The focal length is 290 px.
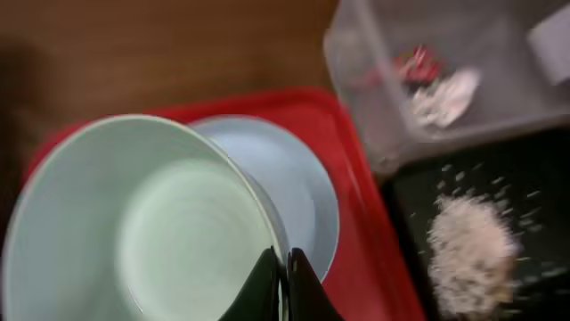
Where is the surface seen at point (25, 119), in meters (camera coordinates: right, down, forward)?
(-0.238, -0.038, 0.262)

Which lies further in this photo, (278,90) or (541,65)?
(541,65)

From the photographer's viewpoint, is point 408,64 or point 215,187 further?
point 408,64

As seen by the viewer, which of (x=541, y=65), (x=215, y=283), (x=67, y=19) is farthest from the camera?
(x=541, y=65)

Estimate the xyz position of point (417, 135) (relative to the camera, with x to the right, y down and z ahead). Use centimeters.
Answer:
(10.1, -2.0, 22.2)

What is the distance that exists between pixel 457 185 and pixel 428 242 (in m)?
0.077

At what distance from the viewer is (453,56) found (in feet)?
1.254

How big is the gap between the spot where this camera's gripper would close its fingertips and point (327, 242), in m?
0.181

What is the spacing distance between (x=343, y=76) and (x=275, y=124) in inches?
3.68

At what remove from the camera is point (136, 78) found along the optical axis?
29.5cm

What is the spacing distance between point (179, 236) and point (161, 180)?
3.1cm

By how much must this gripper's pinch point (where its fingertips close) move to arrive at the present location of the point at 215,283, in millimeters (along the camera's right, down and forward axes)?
(-35, 27, 50)

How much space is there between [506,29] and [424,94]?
0.211 m

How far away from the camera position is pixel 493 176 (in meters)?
0.339

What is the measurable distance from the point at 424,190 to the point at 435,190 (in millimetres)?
13

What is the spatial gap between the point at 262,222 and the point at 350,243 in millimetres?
164

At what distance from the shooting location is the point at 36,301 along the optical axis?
0.382 feet

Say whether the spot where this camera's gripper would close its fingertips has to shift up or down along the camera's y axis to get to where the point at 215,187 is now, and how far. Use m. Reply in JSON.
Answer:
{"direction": "up", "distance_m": 0.020}

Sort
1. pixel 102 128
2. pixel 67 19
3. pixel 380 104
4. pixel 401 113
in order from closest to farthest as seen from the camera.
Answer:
pixel 102 128
pixel 401 113
pixel 380 104
pixel 67 19

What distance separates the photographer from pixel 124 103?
0.284 m

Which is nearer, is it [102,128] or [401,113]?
[102,128]

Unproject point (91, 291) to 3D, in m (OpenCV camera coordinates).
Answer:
(-0.093, 0.062, 0.136)

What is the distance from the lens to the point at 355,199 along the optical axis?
298 millimetres

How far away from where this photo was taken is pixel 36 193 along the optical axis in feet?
0.398

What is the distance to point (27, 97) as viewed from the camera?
10.55 inches

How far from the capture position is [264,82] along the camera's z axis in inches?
12.66

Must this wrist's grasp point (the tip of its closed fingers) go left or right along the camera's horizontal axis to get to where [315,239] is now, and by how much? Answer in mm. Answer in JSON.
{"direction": "right", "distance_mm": 29}
